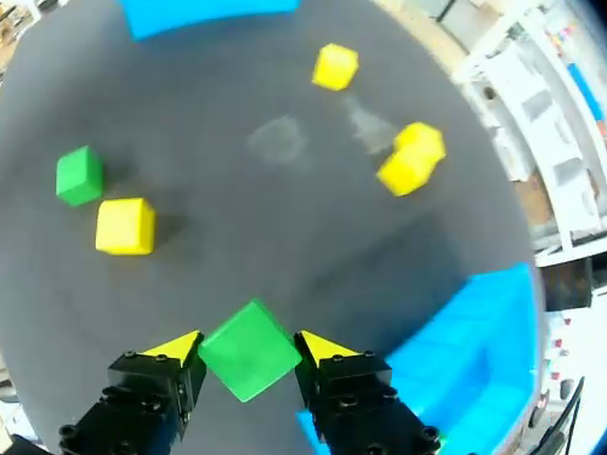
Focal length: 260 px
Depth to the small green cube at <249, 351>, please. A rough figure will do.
Maybe 3 inches.

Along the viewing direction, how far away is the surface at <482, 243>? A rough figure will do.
Somewhere near 9 inches.

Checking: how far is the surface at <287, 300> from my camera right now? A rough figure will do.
Its depth is about 7 inches.

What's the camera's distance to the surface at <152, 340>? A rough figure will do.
It's about 6 inches away.

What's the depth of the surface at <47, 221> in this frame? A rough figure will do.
Around 5 inches.

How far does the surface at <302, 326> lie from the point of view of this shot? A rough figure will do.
That's 7 inches.

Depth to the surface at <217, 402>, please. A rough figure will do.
It's about 6 inches away.

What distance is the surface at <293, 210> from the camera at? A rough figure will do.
Depth: 7 inches.

